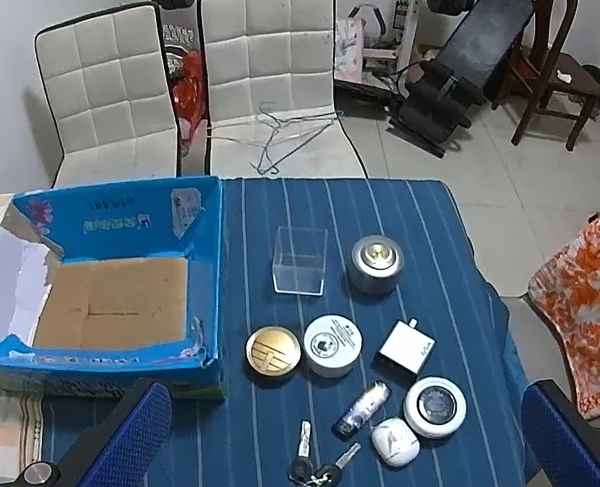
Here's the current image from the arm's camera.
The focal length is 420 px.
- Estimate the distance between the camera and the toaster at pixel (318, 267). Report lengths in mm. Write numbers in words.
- can't see any toaster
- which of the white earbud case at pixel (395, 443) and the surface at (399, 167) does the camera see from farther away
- the surface at (399, 167)
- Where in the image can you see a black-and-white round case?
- (436, 404)
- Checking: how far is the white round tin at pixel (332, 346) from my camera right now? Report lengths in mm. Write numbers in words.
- four hundred sixty-seven millimetres
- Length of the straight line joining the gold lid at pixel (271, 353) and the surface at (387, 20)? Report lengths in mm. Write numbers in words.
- two thousand seventy-nine millimetres
